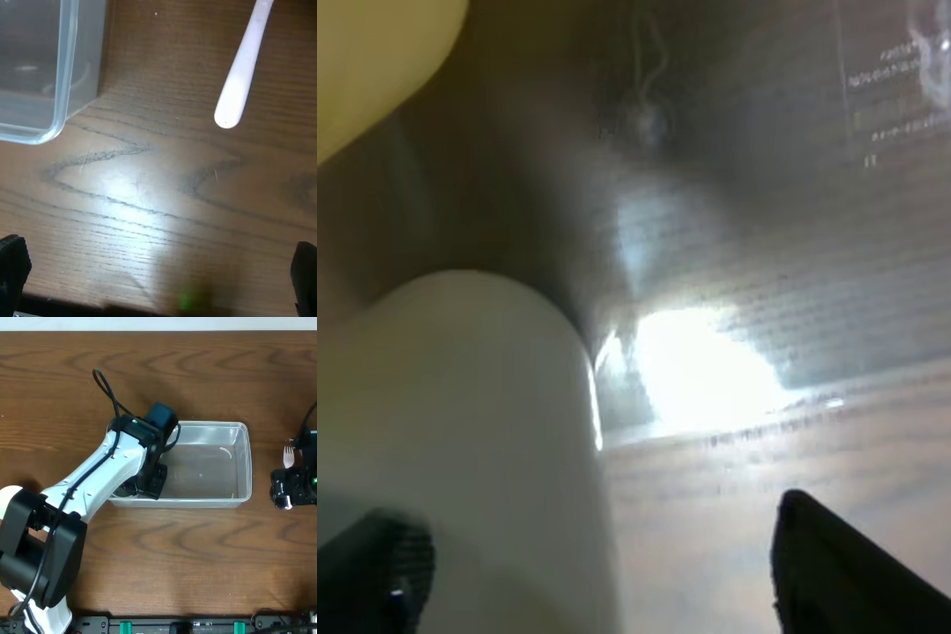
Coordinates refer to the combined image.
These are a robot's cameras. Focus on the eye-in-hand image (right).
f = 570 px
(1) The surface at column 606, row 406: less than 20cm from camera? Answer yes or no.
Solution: yes
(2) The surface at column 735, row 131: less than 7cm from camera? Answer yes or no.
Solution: no
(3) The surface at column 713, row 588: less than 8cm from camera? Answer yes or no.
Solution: no
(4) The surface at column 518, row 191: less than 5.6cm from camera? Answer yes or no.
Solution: no
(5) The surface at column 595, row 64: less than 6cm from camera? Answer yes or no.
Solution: no
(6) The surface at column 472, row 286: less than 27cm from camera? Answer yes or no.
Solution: yes
